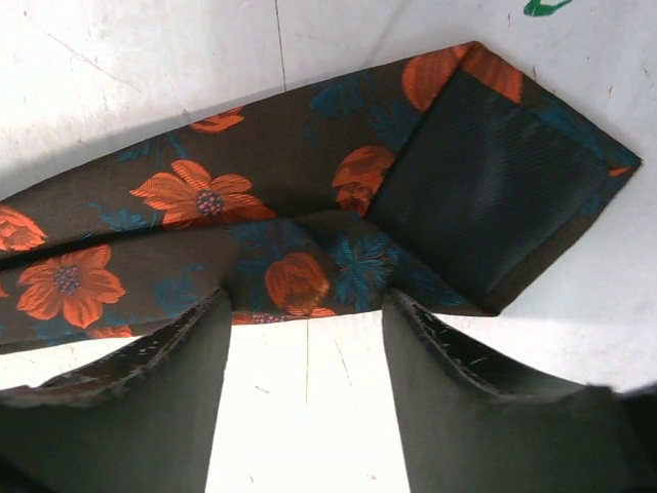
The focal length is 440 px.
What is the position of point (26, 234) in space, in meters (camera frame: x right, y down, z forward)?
(-0.112, -0.004, 0.157)

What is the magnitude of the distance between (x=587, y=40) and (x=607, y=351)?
0.317ft

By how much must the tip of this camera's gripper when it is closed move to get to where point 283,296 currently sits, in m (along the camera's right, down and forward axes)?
(-0.007, -0.001, 0.000)

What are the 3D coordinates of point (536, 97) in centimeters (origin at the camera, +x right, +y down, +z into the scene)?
(5.4, -3.9, 11.7)

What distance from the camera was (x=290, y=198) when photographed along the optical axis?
0.14 metres

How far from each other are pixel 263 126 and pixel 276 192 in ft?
0.07

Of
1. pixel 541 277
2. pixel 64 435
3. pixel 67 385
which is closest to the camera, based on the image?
pixel 64 435

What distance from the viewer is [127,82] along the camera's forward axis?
0.14 meters

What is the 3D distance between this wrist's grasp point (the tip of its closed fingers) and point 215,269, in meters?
0.03

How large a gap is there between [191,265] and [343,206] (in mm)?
56

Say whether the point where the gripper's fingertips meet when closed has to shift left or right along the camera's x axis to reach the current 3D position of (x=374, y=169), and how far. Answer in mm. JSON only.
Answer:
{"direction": "right", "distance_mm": 22}

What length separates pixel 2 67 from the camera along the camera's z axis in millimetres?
140

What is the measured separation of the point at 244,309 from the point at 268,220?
0.112ft

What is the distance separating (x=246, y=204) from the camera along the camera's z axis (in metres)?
0.14

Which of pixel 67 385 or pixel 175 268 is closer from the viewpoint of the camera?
pixel 67 385

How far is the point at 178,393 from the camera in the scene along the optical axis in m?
0.08

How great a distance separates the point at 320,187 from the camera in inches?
5.37

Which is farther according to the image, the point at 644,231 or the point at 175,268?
the point at 175,268

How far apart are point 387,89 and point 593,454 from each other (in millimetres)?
101

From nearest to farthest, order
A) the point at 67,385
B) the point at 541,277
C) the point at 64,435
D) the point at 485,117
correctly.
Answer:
1. the point at 64,435
2. the point at 67,385
3. the point at 485,117
4. the point at 541,277

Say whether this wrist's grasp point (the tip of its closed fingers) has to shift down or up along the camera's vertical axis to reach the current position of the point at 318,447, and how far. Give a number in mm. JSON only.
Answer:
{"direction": "down", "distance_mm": 69}

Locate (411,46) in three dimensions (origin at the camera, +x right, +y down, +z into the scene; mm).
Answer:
(22, -53, 119)

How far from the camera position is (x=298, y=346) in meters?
0.17

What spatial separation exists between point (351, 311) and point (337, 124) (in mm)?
63

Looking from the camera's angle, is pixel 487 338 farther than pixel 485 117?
Yes

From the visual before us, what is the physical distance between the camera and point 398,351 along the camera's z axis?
11.5 cm

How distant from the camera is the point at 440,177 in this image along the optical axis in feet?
0.42
